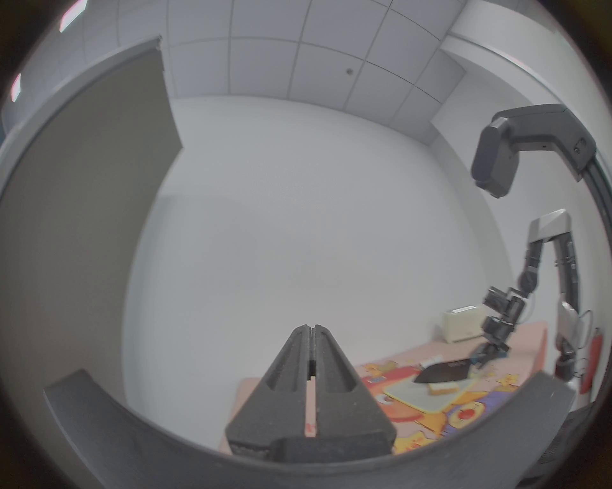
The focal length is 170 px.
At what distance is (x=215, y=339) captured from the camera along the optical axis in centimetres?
41.2

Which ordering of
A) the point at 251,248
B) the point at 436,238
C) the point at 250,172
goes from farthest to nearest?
the point at 436,238 > the point at 250,172 > the point at 251,248

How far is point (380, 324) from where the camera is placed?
0.543m

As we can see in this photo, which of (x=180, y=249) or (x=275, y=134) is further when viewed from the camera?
(x=275, y=134)

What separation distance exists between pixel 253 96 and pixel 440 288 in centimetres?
178.9

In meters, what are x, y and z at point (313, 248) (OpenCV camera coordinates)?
(0.028, 0.018, 0.598)

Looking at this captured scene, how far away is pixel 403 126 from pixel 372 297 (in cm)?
168.5

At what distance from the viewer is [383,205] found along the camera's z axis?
77.1 centimetres

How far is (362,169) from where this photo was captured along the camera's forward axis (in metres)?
0.858

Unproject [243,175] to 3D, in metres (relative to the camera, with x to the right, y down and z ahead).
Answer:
(-0.267, -0.296, 0.663)

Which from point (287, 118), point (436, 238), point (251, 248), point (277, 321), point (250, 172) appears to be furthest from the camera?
point (287, 118)

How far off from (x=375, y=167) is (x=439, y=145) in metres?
1.218

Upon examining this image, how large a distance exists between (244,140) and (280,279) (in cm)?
73.8

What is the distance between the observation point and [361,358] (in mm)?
490

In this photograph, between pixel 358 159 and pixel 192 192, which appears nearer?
pixel 192 192

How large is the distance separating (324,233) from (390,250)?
31.1cm

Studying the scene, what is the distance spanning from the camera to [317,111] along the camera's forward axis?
1059 mm

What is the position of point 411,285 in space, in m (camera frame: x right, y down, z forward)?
(0.458, 0.184, 0.636)

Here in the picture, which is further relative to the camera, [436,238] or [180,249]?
[436,238]

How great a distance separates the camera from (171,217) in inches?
20.28

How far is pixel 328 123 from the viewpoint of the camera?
1003mm

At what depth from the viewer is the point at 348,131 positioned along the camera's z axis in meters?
1.021

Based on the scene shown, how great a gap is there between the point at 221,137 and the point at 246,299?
0.833 m
